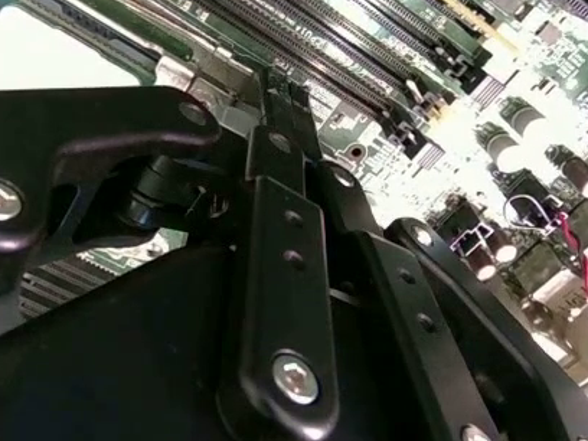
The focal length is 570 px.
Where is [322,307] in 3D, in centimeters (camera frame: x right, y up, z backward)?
(0.4, -1.3, -8.4)

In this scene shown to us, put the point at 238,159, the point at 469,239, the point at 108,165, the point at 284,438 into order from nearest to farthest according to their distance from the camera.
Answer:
the point at 284,438
the point at 108,165
the point at 238,159
the point at 469,239

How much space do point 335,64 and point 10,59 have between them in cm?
8.2

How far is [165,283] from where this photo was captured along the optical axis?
81 mm

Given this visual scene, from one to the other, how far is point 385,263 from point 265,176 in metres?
0.028

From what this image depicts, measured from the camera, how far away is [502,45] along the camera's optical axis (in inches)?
5.05

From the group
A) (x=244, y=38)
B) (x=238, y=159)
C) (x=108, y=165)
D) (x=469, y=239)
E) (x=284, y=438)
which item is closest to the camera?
(x=284, y=438)

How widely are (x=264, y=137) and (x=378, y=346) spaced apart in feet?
0.178

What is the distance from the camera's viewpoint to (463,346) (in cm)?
11.4

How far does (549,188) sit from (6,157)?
15.5 centimetres

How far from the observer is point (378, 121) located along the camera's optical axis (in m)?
0.157

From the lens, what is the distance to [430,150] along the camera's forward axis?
0.481 ft

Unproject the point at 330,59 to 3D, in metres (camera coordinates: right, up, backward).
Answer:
(0.009, 0.041, -0.148)

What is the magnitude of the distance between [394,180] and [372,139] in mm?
16

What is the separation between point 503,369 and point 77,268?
0.431 feet

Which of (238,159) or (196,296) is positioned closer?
(196,296)

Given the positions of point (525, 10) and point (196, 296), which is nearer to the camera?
point (196, 296)

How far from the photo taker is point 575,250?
0.158 meters

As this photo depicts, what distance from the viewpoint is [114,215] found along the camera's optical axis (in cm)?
11.1

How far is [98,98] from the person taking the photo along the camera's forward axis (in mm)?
102

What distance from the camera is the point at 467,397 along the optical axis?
0.085m

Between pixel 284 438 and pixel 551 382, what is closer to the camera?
pixel 284 438

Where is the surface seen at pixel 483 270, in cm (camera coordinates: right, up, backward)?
(5.6, -1.5, -17.8)
